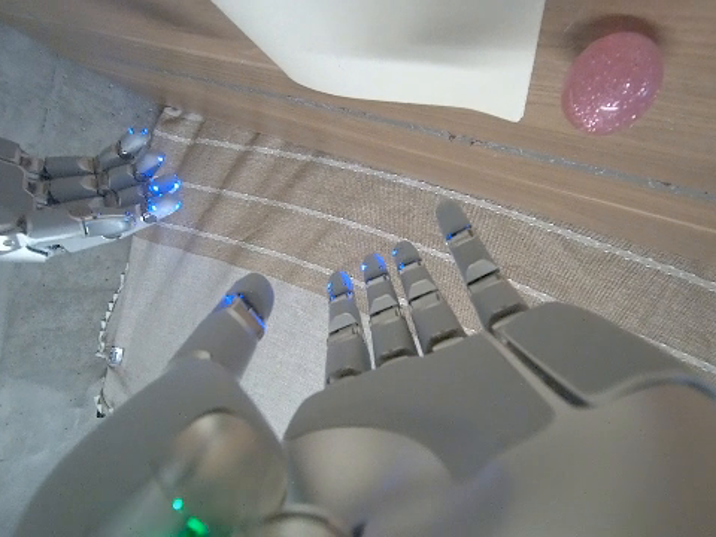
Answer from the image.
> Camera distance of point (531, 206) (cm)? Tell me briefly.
The camera is separated from point (531, 206) by 53.7 centimeters.
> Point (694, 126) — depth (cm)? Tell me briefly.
The distance from the camera to point (694, 126) is 19.6 centimeters.
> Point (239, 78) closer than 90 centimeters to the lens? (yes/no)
Yes.
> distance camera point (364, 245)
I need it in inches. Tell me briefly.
Seen from the camera, point (364, 245) lies at a depth of 27.9 inches.
